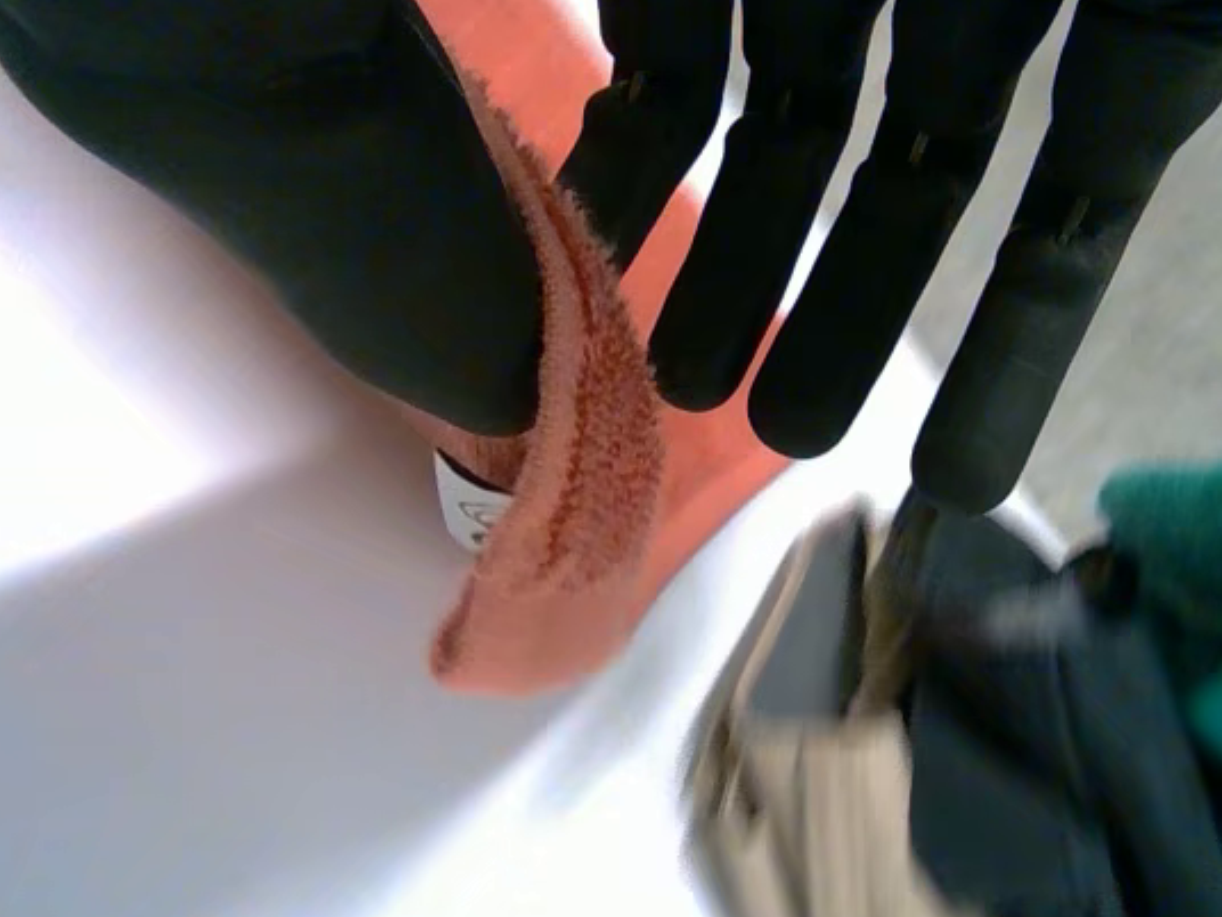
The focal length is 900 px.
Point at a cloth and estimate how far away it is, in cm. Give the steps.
Pixel: (801, 788)
Endpoints: (701, 858), (908, 786)
Span in pixels = sqrt((908 - 701)**2 + (858 - 786)**2) = 219 px
Real span ~ 5.4 cm
Depth = focal length * real span / span in pixels = 900 * 5.4 / 219 = 22.2 cm
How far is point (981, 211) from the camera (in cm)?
57.6
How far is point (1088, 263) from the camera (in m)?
0.120
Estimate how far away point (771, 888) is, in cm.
20.6
